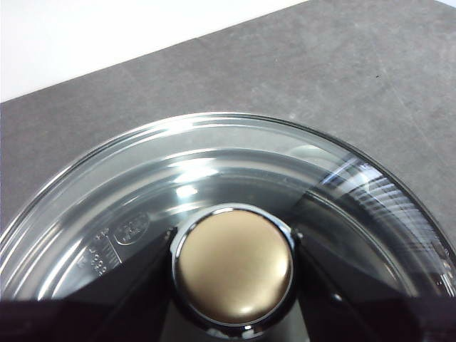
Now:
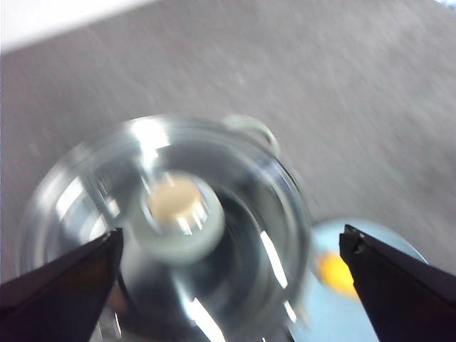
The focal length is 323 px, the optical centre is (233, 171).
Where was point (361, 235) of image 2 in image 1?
on the gripper
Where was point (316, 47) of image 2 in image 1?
[378, 79]
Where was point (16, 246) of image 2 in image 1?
hidden
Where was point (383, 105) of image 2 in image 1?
out of view
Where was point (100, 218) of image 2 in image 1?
hidden
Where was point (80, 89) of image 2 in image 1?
[103, 125]
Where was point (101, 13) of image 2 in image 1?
[136, 51]
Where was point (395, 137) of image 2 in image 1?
out of view
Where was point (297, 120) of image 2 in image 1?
hidden
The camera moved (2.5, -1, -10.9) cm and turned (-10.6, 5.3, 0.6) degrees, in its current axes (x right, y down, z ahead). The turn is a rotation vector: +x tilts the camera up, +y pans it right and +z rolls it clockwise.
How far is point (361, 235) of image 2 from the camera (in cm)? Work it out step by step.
In image 1: it moves with the camera, so can't triangulate
Depth by eye ≈ 11.9 cm
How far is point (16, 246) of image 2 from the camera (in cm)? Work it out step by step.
In image 1: hidden, so can't triangulate
Depth by eye ≈ 39.7 cm
